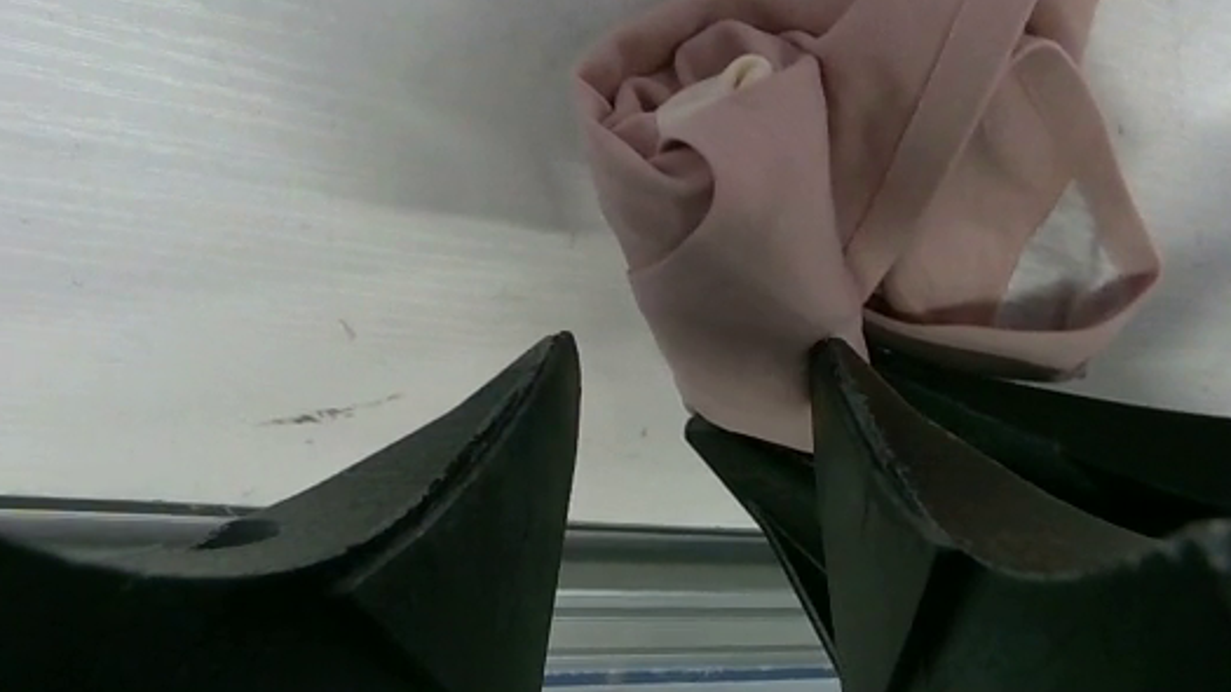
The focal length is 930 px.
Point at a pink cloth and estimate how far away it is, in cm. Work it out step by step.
Pixel: (908, 177)
Edges: (621, 244), (1110, 142)
Apparent span = √((1110 − 621)² + (244 − 142)²) = 500 px
True span ≈ 7.8 cm
Depth = focal length × true span / apparent span = 930 × 7.8 / 500 = 14.5 cm
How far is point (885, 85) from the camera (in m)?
0.129
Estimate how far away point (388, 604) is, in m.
0.067
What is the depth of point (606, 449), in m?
0.220
